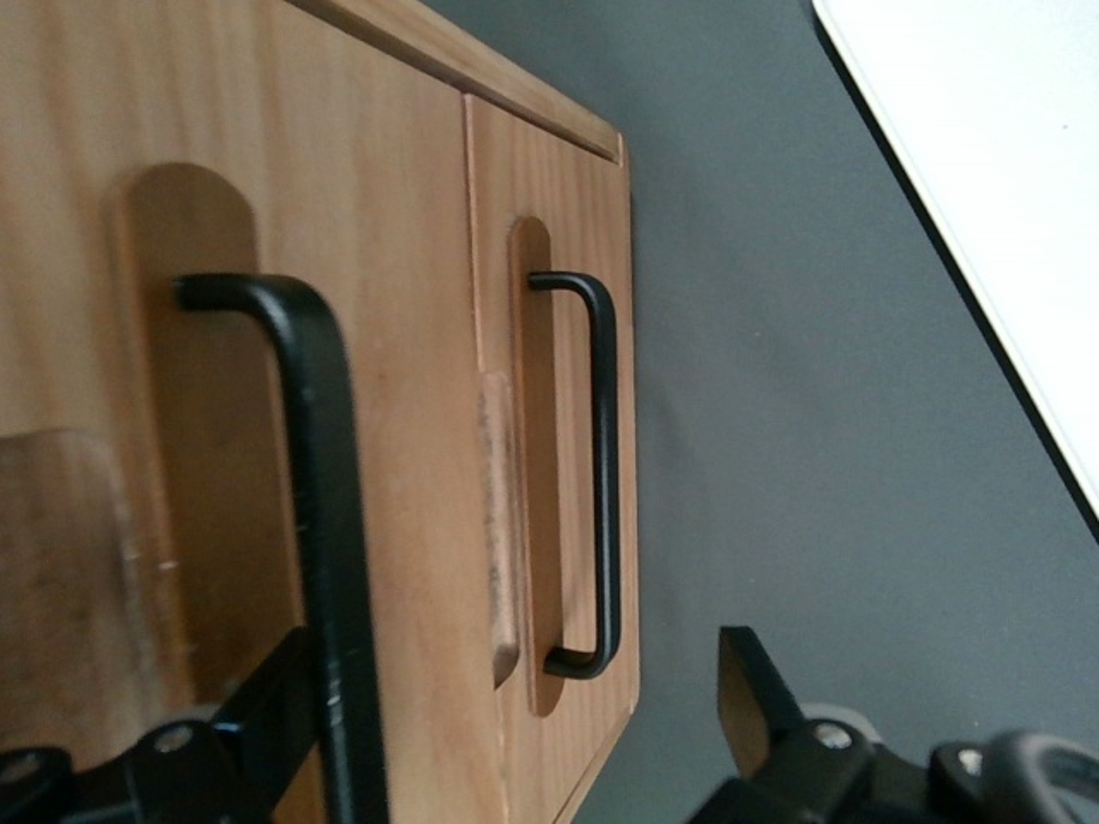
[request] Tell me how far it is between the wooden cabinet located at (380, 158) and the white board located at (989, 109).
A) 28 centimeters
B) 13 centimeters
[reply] A
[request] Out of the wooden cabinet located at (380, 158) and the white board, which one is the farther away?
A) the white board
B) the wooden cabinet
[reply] A
